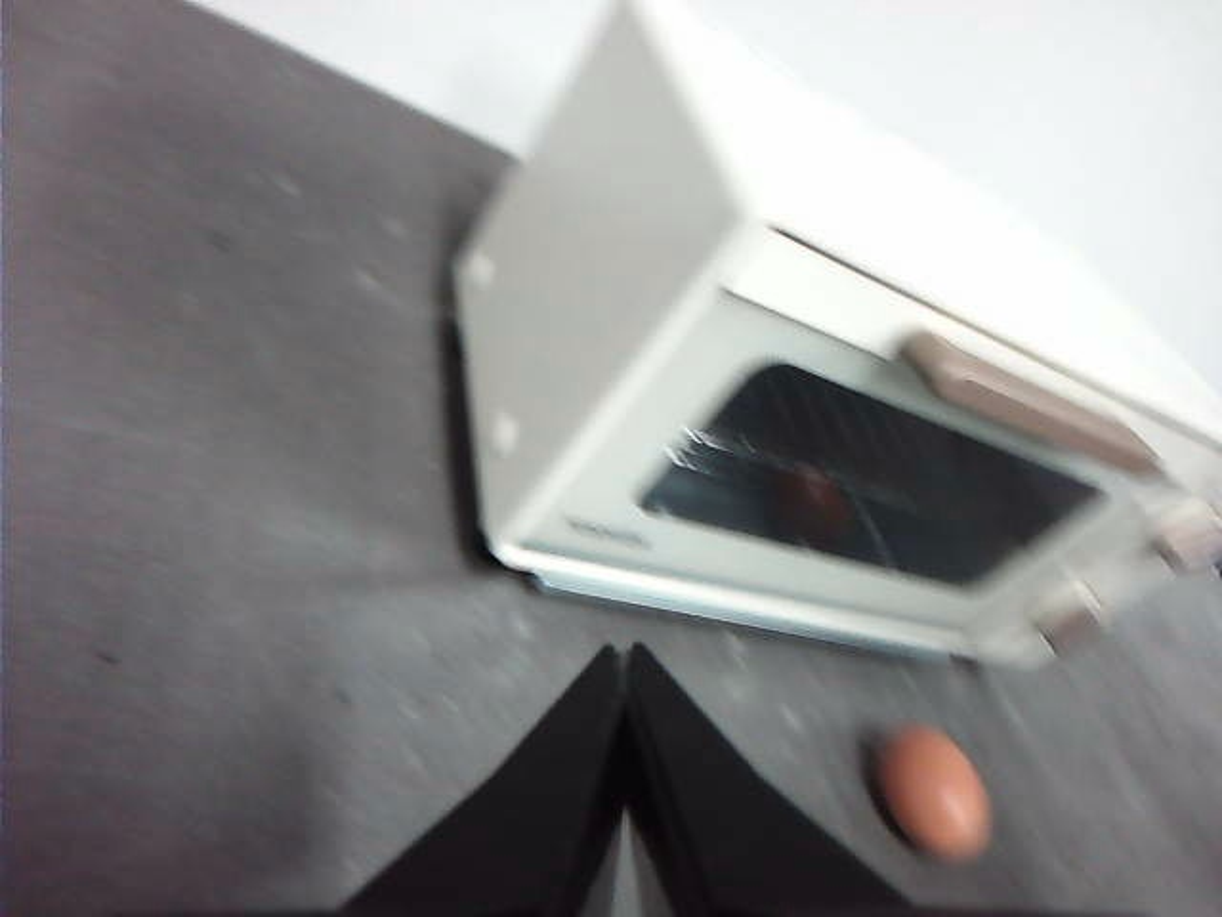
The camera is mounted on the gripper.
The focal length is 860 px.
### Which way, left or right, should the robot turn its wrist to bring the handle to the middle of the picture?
Right

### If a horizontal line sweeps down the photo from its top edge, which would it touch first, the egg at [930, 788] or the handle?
The handle

